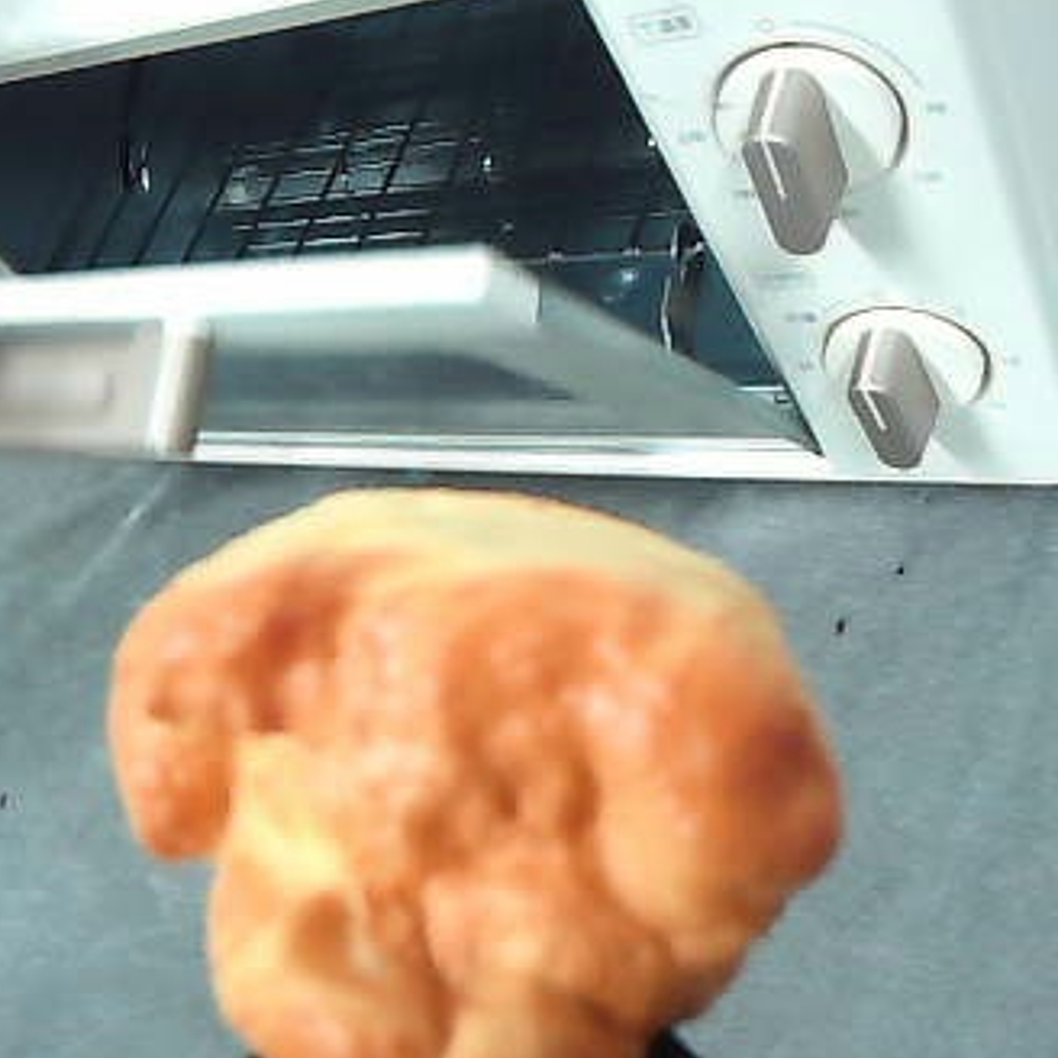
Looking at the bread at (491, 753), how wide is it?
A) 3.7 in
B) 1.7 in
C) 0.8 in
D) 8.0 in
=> B
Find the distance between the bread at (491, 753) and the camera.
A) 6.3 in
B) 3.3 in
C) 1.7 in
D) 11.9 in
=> B
